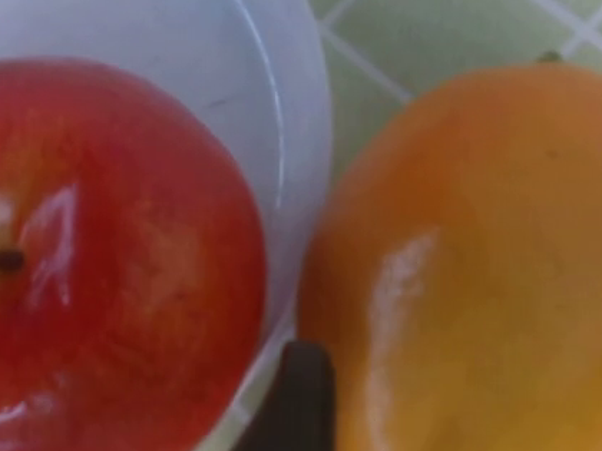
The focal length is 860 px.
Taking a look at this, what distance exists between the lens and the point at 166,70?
0.203 m

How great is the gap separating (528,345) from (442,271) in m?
0.016

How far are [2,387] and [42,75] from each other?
5.0 centimetres

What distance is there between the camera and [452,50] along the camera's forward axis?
20.3 cm

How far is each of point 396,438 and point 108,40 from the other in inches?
4.90

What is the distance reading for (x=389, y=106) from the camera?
0.200m

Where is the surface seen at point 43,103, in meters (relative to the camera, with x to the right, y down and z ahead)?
(-0.040, -0.019, 0.133)

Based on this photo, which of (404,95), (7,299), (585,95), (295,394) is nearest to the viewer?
(295,394)

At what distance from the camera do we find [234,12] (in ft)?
0.672

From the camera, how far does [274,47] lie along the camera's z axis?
20.0 centimetres

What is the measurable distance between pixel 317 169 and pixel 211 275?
64 mm

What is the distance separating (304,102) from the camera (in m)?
0.194

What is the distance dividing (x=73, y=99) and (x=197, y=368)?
46 mm

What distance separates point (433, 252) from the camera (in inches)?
5.26

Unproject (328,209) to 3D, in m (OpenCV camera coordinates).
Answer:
(0.005, -0.003, 0.155)

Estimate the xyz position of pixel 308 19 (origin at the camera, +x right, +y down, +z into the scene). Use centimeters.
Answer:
(0.2, -4.7, 19.6)

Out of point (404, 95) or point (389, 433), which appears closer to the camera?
point (389, 433)

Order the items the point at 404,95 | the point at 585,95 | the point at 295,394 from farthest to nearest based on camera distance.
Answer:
the point at 404,95
the point at 585,95
the point at 295,394

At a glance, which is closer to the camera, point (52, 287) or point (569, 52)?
point (52, 287)

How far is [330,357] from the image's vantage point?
10.6 cm

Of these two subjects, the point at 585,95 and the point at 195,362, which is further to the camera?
the point at 585,95

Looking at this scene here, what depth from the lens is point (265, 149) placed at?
0.195 metres

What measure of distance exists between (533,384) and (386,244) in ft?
0.100
